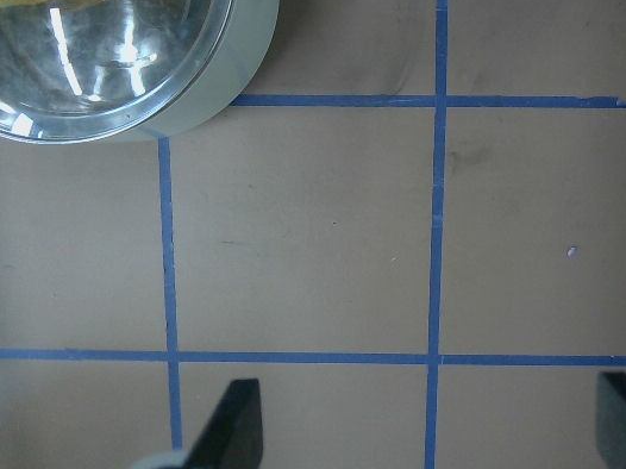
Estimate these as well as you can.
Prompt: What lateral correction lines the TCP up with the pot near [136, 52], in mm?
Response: About 206 millimetres to the left.

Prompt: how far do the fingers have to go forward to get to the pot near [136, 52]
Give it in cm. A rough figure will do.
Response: Around 28 centimetres to go.

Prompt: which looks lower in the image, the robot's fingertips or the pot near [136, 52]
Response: In the image, the robot's fingertips appear lower than the pot near [136, 52].

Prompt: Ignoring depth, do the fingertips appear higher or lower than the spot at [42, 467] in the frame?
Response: In the frame, the fingertips appear higher than the spot at [42, 467].

